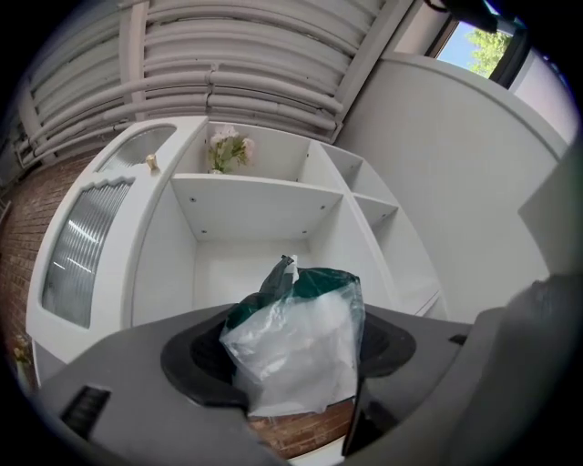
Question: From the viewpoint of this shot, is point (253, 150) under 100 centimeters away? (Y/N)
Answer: Y

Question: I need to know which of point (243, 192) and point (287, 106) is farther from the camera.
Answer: Point (287, 106)

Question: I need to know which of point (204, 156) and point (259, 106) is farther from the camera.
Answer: Point (259, 106)

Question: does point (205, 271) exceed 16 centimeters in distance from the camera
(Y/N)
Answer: Y

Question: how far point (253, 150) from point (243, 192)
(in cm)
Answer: 32.4 centimeters

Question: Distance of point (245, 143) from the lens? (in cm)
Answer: 38.1 centimeters

